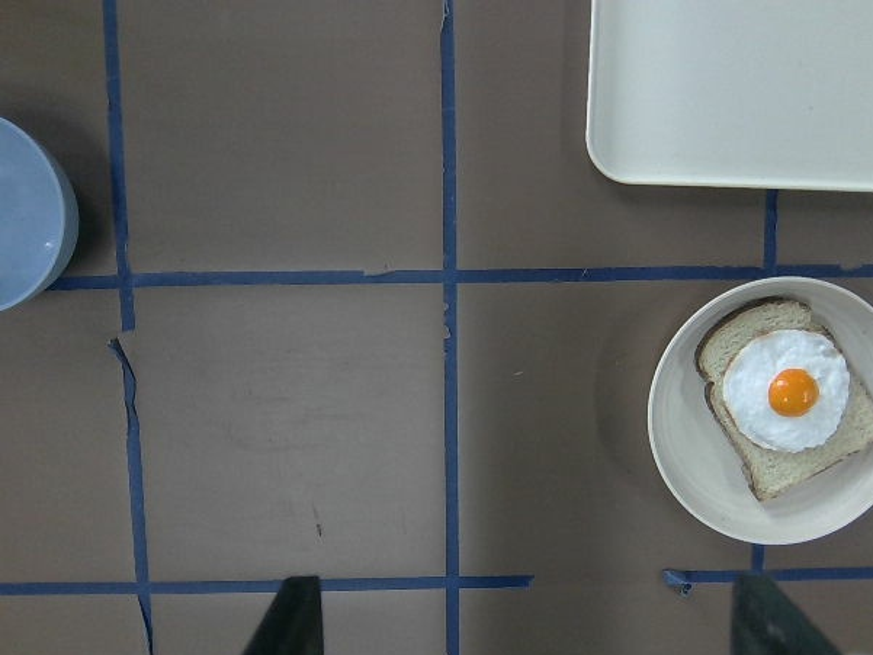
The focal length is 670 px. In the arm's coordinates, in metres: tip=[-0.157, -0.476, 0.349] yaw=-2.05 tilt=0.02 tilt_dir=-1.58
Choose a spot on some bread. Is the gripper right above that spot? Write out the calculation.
Bread: at (773, 471)
Spot straight below the gripper: (477, 381)
Gap right in the image ~ 0.222 m
Gap up in the image ~ -0.069 m
Image right, in the arm's axes = (cos(yaw), sin(yaw)) = (cos(-2.05), sin(-2.05)) = (-0.461, -0.887)
Image up, in the arm's axes = (-sin(yaw), cos(yaw)) = (0.887, -0.461)
Move = gap right * image right + gap up * image up = 0.222 * (-0.461, -0.887) + (-0.069) * (0.887, -0.461) = (-0.164, -0.165) m
New position = tip + move = (-0.157, -0.476) + (-0.164, -0.165) = (-0.321, -0.641) m
Length of the move = sqrt((-0.164)**2 + (-0.165)**2) = 0.233 m
Lined up (within 0.02 m)? 0.233 >= 0.02, so no
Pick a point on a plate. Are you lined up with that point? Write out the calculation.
Plate: at (692, 450)
Spot straight below the gripper: (477, 381)
Gap right in the image ~ 0.164 m
Gap up in the image ~ -0.055 m
Image right, in the arm's axes = (cos(yaw), sin(yaw)) = (cos(-2.05), sin(-2.05)) = (-0.461, -0.887)
Image up, in the arm's axes = (-sin(yaw), cos(yaw)) = (0.887, -0.461)
Move = gap right * image right + gap up * image up = 0.164 * (-0.461, -0.887) + (-0.055) * (0.887, -0.461) = (-0.124, -0.120) m
New position = tip + move = (-0.157, -0.476) + (-0.124, -0.120) = (-0.281, -0.596) m
Length of the move = sqrt((-0.124)**2 + (-0.120)**2) = 0.173 m
Lined up (within 0.02 m)? 0.173 >= 0.02, so no
